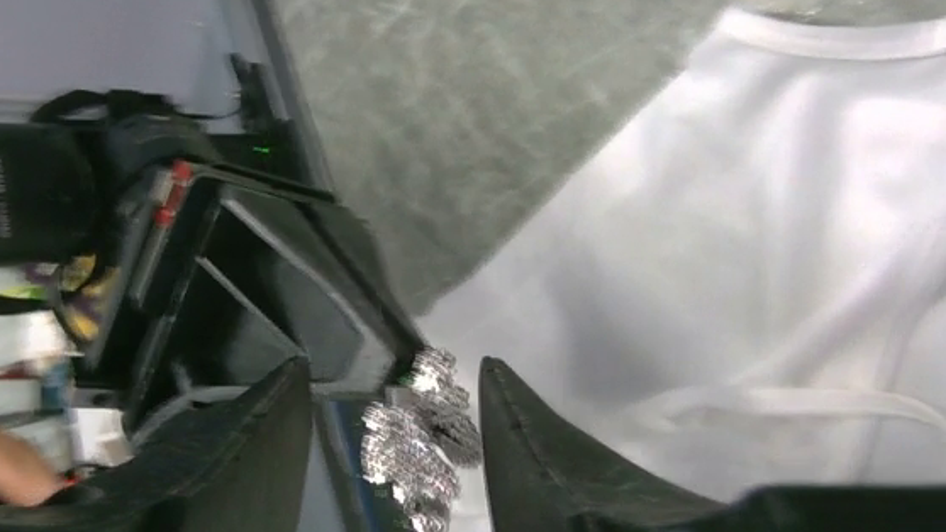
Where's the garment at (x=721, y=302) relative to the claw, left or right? Right
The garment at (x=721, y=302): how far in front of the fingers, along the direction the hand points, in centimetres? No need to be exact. Roughly 6cm
